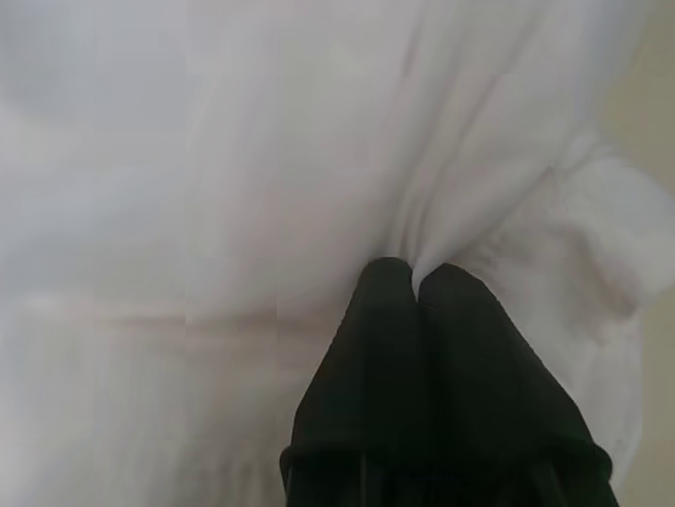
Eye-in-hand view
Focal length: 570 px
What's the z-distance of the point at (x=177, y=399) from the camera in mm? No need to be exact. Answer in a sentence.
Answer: In this image, the depth of the point at (x=177, y=399) is roughly 95 millimeters.
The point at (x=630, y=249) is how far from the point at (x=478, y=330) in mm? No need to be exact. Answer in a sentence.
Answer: The actual distance between the point at (x=478, y=330) and the point at (x=630, y=249) is close to 35 millimeters.
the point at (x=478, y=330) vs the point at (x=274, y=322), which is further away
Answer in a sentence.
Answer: Between the point at (x=478, y=330) and the point at (x=274, y=322), the more distant from the lens is the point at (x=274, y=322).
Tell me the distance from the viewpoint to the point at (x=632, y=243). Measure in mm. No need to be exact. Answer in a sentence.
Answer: The depth at the point at (x=632, y=243) is 85 millimeters.
